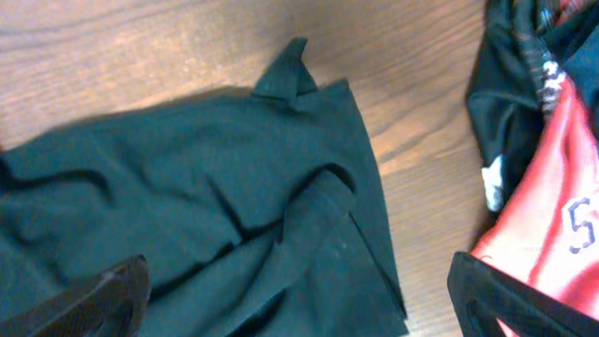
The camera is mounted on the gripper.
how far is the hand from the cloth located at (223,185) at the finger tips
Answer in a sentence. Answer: It measures 18.1 centimetres.
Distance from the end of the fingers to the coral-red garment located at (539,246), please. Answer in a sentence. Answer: The fingertips are 25.2 centimetres from the coral-red garment located at (539,246).
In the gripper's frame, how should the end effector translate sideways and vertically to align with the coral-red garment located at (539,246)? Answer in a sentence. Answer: To center the coral-red garment located at (539,246) on the tool axis, the gripper moves 19.8 centimetres right and 9.0 centimetres down.
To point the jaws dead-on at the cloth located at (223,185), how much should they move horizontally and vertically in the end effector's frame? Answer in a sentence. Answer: To center the cloth located at (223,185) on the tool axis, the gripper moves 6.5 centimetres left and 5.3 centimetres down.
